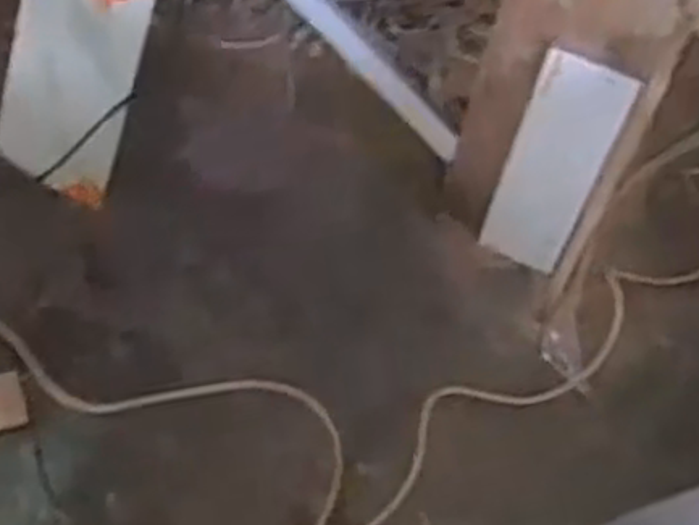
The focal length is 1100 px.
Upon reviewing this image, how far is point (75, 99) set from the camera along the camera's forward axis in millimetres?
1587

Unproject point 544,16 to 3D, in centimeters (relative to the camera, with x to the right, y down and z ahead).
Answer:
(25.9, -32.6, 143.7)

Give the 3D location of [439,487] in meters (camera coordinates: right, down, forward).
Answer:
(0.120, 0.296, 1.506)

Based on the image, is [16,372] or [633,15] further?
[16,372]

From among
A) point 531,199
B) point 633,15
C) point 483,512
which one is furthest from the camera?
point 531,199

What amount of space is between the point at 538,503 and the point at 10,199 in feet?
2.951

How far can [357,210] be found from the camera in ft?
5.941

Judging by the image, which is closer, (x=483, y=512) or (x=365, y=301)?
(x=483, y=512)

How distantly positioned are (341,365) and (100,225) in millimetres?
434

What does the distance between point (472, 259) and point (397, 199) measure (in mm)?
157

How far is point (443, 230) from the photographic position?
70.44 inches

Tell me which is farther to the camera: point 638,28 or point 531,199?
point 531,199

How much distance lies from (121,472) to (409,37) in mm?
980

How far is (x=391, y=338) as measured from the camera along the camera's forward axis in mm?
1755

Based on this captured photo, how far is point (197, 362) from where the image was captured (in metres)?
1.716

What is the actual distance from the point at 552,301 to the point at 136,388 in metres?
0.639

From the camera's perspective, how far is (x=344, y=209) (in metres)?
1.813

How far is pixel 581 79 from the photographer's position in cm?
146.5

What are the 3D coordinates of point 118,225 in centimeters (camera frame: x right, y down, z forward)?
(-35.5, -5.8, 168.5)

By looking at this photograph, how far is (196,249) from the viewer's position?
1751 mm

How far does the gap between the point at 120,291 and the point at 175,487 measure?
0.322m

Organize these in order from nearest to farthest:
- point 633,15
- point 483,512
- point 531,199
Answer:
point 633,15 → point 483,512 → point 531,199

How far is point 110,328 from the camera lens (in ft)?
5.428
